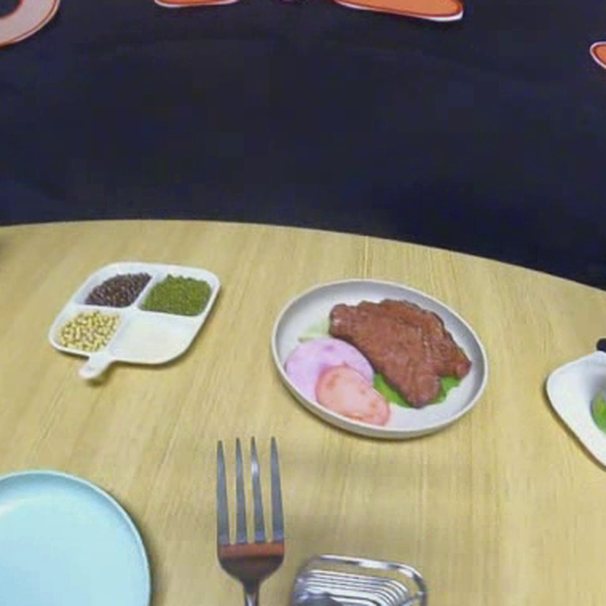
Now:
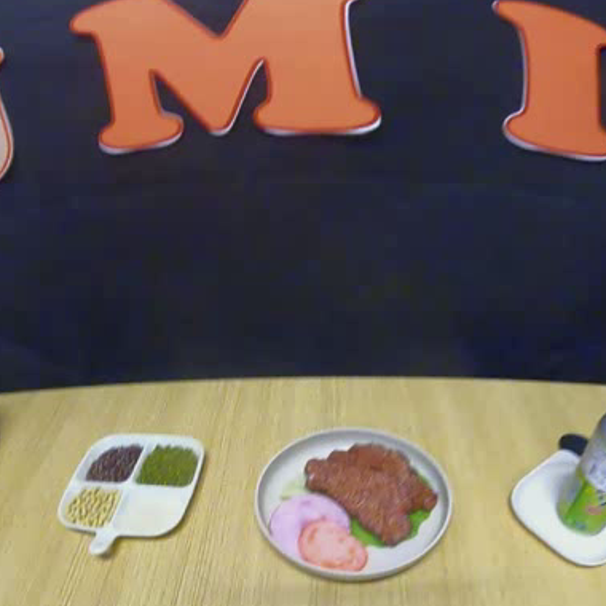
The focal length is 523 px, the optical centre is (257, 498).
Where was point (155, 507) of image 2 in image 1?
[158, 335]
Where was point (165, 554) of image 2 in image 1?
[164, 384]
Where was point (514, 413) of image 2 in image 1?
[555, 307]
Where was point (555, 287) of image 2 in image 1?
out of view
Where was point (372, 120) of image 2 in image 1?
[453, 13]
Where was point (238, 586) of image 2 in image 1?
[243, 424]
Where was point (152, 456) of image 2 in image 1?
[161, 285]
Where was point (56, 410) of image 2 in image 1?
[61, 241]
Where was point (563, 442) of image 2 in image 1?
[601, 345]
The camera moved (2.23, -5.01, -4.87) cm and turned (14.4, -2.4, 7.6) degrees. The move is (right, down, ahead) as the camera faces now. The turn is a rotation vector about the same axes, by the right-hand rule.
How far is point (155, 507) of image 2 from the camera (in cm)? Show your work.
Same point in image 1: (158, 335)
Lens distortion: too large to triangulate
Depth: about 55.3 cm
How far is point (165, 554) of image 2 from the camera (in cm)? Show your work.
Same point in image 1: (164, 384)
Lens distortion: too large to triangulate
Depth: about 52.5 cm
